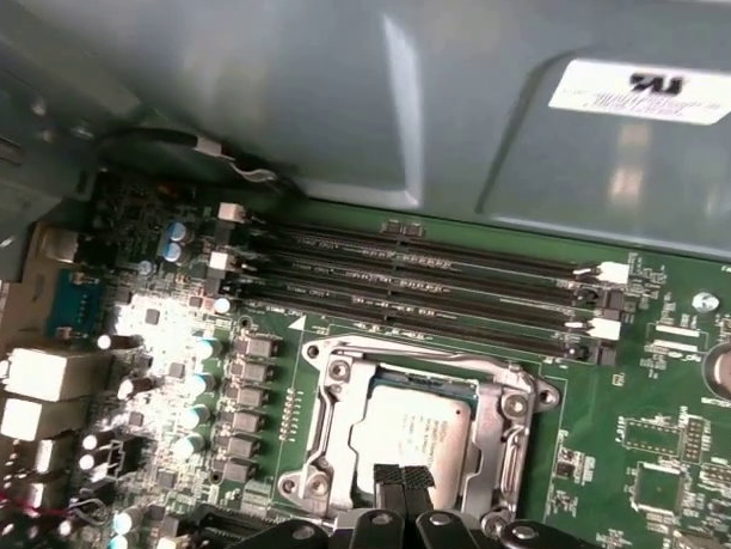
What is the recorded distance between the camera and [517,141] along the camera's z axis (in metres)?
0.112

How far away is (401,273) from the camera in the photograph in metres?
0.193

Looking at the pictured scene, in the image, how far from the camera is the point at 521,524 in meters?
0.104

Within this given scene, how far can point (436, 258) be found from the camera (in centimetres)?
19.2

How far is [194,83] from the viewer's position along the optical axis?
0.122 m

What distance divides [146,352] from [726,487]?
9.34 inches

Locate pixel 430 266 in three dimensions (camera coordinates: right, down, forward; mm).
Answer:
(26, -3, 191)

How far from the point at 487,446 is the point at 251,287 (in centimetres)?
11.5

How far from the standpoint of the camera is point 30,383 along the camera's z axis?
180 millimetres

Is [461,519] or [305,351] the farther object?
[305,351]

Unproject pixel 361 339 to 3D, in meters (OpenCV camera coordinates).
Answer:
(-0.002, 0.026, 0.193)

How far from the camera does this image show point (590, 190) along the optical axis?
0.137 m

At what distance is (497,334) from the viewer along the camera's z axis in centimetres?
18.4

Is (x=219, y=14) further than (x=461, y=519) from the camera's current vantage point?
No

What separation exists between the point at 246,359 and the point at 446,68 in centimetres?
14.9

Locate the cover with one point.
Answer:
(511,404)

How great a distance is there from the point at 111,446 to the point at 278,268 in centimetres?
10.1

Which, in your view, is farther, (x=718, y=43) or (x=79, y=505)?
(x=79, y=505)

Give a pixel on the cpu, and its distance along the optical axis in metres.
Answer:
(418, 431), 0.180 metres
